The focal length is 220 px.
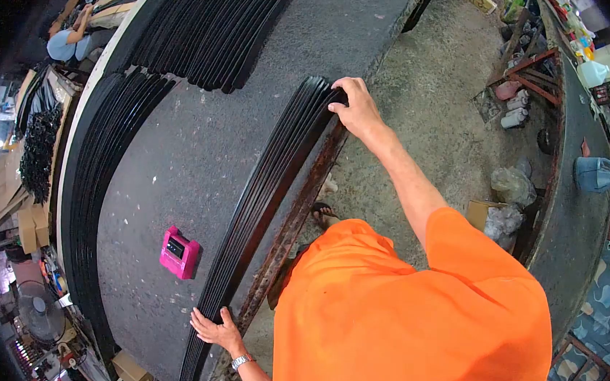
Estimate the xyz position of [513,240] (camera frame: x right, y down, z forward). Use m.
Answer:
(1.354, 0.299, 0.944)

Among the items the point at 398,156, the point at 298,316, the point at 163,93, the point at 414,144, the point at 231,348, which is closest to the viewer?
the point at 298,316

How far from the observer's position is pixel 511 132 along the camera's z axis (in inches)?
42.76

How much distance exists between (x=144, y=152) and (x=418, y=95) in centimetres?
143.2

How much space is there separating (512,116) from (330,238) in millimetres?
1605

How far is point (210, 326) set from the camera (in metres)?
0.467

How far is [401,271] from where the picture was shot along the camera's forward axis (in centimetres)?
34.1

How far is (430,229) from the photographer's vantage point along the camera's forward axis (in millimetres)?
305

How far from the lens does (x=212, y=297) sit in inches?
18.89

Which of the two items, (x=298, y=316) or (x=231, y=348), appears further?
(x=231, y=348)

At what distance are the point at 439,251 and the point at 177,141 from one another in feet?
2.007

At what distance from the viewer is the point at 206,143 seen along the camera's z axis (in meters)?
0.490

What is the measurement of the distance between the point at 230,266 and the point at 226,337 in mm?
205

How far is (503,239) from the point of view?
974mm

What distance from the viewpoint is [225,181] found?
1.587 ft

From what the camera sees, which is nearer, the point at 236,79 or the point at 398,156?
the point at 398,156

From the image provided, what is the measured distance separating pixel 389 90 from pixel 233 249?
1.246m

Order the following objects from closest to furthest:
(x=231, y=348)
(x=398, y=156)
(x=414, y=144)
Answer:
(x=398, y=156) → (x=231, y=348) → (x=414, y=144)

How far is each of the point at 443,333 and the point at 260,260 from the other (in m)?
0.417

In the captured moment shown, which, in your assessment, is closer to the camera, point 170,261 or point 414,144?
point 170,261

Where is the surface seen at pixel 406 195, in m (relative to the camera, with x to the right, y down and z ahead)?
(0.172, 0.007, 0.353)

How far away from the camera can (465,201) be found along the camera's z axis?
117.6cm

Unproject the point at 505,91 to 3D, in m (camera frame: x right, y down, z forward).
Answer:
(1.404, -0.754, 0.985)
